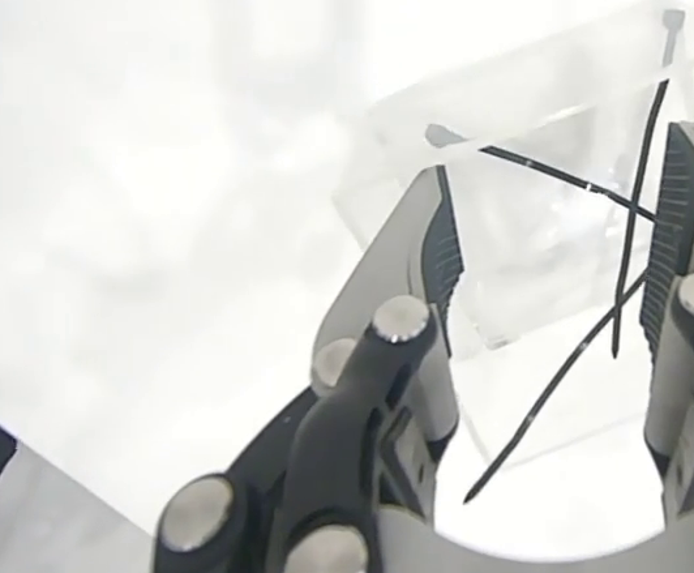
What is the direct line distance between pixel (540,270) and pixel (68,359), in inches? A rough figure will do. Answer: 5
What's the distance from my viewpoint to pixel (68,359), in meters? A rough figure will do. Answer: 0.21
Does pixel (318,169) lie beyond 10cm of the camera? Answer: Yes.
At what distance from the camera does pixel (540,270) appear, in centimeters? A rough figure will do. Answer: 18
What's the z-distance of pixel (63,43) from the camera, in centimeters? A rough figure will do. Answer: 15
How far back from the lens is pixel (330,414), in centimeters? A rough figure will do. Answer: 8
